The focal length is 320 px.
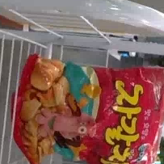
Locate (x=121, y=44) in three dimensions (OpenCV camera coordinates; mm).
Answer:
(61, -58, 485)

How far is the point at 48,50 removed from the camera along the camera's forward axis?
525 mm

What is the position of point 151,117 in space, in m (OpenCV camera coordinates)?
(0.098, 0.050, 0.439)

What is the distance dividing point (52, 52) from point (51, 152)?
18.3cm

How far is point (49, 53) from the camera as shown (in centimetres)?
52.5

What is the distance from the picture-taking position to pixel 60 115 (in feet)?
1.372

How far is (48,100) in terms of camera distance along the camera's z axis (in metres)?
0.427

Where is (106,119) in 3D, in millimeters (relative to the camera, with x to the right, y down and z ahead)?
(32, 49, 411)

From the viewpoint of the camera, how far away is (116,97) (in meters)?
0.420

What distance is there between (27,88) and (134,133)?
0.156 meters

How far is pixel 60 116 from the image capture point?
16.45 inches

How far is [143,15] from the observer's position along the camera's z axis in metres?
0.254

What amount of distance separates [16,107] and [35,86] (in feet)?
0.128

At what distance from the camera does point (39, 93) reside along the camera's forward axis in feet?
1.406

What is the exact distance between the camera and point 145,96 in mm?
434
